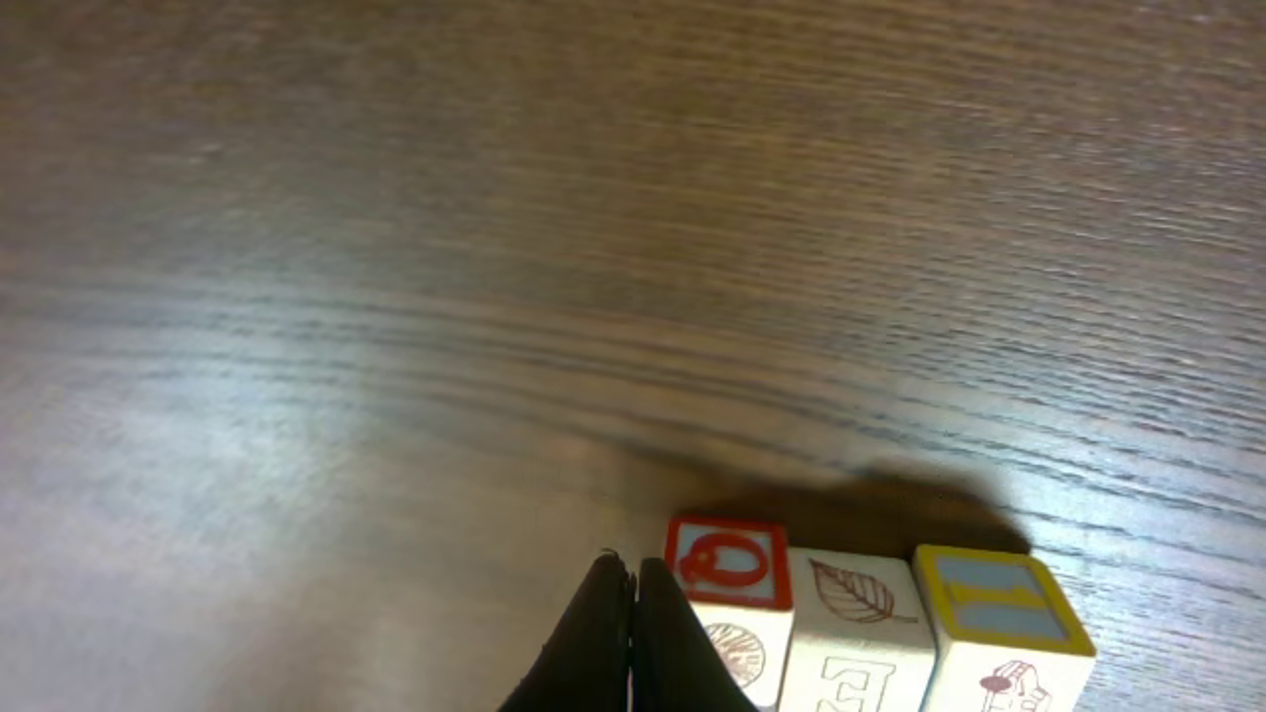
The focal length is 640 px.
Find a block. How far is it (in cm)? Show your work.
Pixel: (1017, 649)
Edges: (934, 628), (1083, 628)
Size in the image = 1083 − 934 = 149 px
True size ≈ 3.2 cm
Distance from the camera = focal length × true size ÷ size in the image = 640 × 3.2 ÷ 149 = 13.7 cm
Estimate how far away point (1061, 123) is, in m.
0.119
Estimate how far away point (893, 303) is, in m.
0.137
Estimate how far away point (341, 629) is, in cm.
20.4
